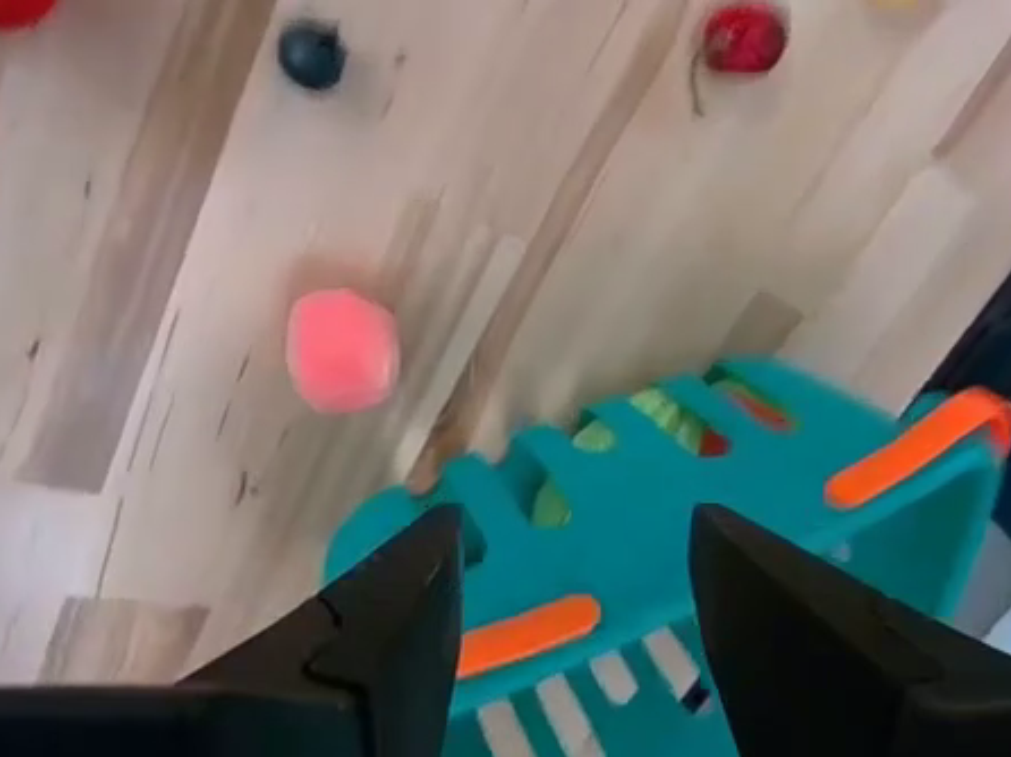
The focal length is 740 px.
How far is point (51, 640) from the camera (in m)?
0.229
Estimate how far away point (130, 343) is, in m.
0.190
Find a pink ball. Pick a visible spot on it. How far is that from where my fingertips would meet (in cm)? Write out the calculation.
Where the fingertips would meet: pixel (591, 542), depth ~ 11.0 cm
Pink ball: pixel (341, 325), depth ~ 18.8 cm
Ahead = object depth - fingertip depth = 18.8 - 11.0 = 7.8 cm
Right of the fingertips ~ -5.7 cm
Down from the fingertips ~ -4.2 cm
Distance = sqrt(ahead**2 + right**2 + down**2) = sqrt(7.8**2 + (-5.7)**2 + (-4.2)**2) = 10.5 cm
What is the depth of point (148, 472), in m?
0.211
